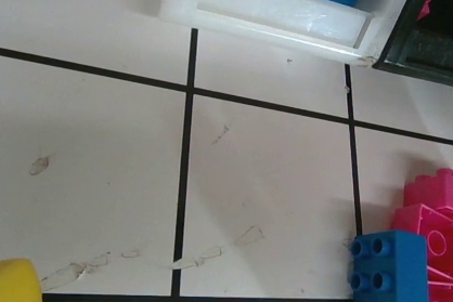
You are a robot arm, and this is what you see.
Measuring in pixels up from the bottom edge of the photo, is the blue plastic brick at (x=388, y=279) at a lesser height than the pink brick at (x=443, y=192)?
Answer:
Yes
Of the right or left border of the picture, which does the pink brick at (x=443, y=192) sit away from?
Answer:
Left
